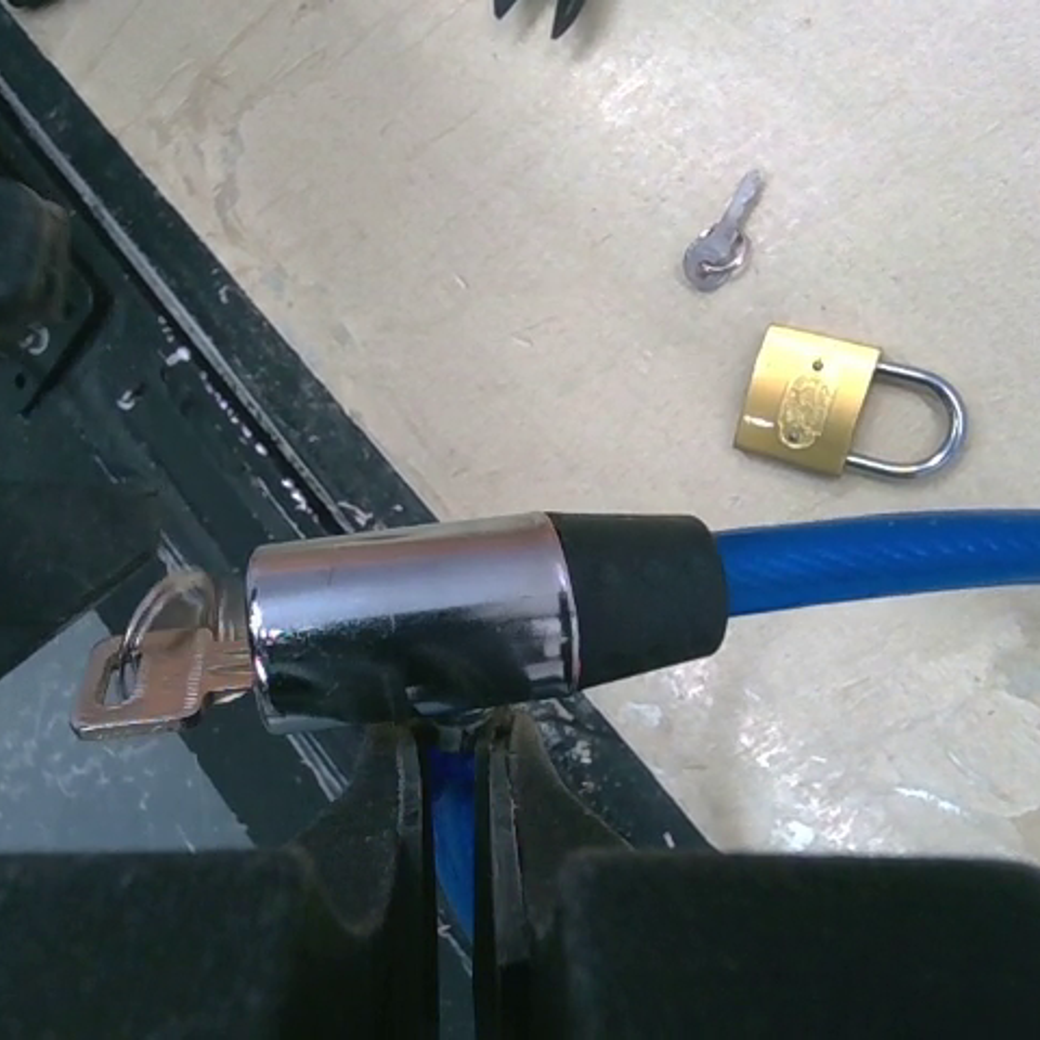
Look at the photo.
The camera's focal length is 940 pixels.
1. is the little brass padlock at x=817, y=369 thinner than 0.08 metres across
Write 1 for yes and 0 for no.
1
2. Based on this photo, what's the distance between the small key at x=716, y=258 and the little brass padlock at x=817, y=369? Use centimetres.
about 4.6 centimetres
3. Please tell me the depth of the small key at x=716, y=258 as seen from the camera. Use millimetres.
about 274 millimetres
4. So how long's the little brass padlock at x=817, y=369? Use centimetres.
about 5.8 centimetres
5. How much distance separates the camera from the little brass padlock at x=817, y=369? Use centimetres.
about 25.7 centimetres
